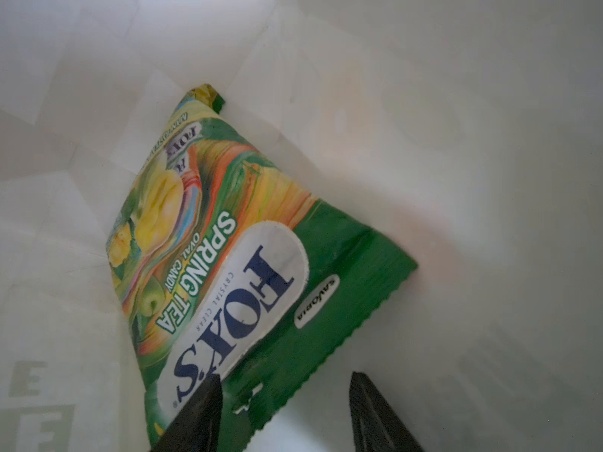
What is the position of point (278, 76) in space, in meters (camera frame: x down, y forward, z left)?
(-0.076, 0.144, 0.014)

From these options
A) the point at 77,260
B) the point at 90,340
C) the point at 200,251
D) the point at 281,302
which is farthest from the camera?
the point at 77,260

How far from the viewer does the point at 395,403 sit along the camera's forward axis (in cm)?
10.6

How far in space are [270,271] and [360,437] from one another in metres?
0.063

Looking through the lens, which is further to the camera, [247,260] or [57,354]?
[57,354]

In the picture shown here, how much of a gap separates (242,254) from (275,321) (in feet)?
0.105

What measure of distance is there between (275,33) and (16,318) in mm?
213

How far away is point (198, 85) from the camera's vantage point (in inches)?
6.43

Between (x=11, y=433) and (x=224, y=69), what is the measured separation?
0.680 ft

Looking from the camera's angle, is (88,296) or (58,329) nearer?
(58,329)

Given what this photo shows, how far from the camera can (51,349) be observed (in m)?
0.135

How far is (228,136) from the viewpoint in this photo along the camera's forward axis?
0.131 m

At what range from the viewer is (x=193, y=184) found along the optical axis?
13.4 cm

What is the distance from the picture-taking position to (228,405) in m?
0.104

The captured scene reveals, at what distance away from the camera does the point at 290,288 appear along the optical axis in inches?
4.14

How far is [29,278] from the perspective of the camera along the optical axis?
0.151 meters

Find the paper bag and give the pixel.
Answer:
[484,196]

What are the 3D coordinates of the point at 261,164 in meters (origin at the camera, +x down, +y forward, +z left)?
(-0.026, 0.117, 0.019)
